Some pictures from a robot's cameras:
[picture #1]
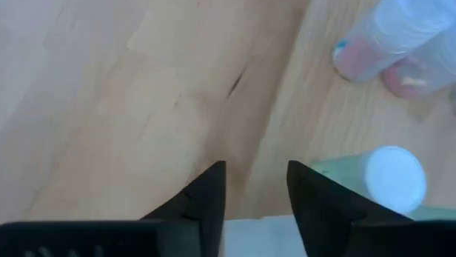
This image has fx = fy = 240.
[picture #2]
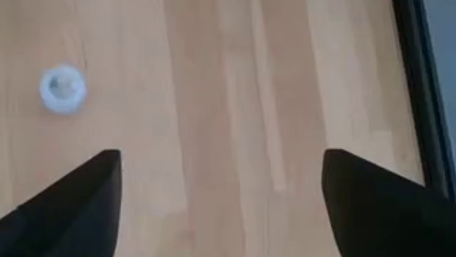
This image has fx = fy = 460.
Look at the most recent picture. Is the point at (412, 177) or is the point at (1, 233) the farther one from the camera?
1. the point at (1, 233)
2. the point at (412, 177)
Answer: 2
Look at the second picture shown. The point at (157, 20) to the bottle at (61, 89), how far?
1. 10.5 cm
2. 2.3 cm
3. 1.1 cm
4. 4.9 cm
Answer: 1
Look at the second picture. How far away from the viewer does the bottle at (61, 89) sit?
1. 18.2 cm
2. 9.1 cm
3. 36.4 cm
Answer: 3
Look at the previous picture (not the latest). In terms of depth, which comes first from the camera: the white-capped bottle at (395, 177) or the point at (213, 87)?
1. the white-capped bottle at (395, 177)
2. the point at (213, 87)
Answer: 1
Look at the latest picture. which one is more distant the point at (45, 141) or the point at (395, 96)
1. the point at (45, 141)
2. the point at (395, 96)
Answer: 2
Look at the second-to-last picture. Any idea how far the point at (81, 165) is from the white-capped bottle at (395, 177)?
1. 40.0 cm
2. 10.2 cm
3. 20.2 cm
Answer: 3
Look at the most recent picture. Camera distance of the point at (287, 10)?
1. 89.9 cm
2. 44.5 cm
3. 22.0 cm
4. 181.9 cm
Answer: 2
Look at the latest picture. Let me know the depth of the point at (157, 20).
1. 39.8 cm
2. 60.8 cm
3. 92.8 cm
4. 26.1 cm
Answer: 1
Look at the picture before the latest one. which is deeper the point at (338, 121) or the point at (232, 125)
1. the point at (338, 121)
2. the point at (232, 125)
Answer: 2
